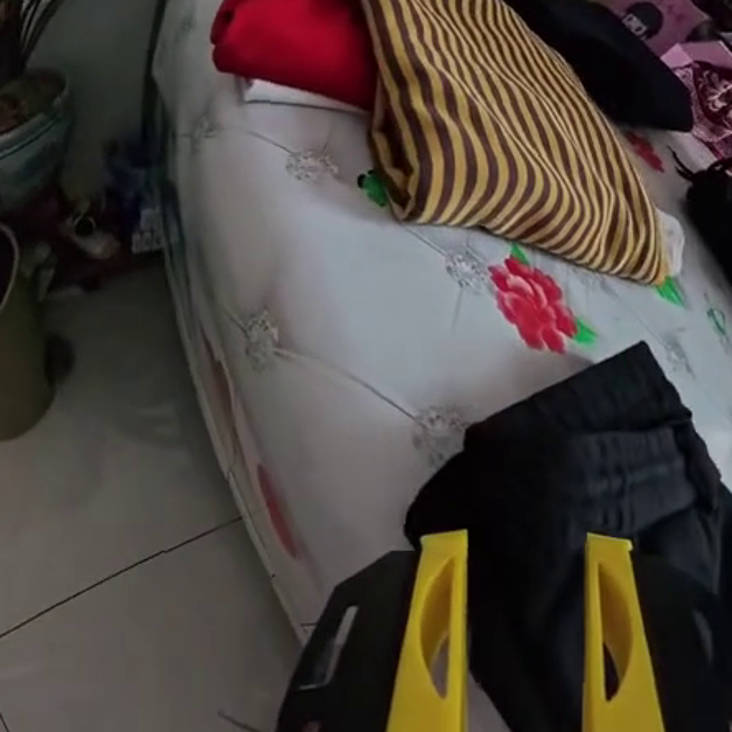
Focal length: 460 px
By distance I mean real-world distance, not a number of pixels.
Operator: Work out how far the spot at [403, 396] is from the spot at [304, 342].
Robot: 65 mm
Operator: Can you tell how far the spot at [276, 445] is from the camera?
Robot: 275 mm
Operator: Of the spot at [403, 396] and the spot at [635, 258], which sits deeper in the scene?
Robot: The spot at [635, 258]
Operator: I'm wondering how far the spot at [277, 228] is from the spot at [276, 445].
Robot: 134 mm
